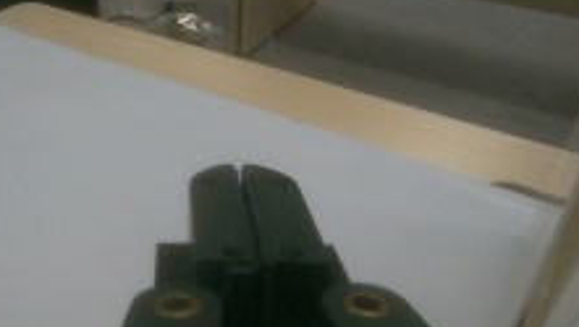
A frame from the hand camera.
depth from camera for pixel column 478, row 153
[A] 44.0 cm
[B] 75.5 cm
A
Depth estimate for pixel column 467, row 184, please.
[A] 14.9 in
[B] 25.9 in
A
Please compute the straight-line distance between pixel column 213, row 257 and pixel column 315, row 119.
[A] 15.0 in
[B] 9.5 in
A
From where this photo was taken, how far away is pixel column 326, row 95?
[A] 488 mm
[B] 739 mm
A
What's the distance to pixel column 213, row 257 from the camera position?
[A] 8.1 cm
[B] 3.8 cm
A
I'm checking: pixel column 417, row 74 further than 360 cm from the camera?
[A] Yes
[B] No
B
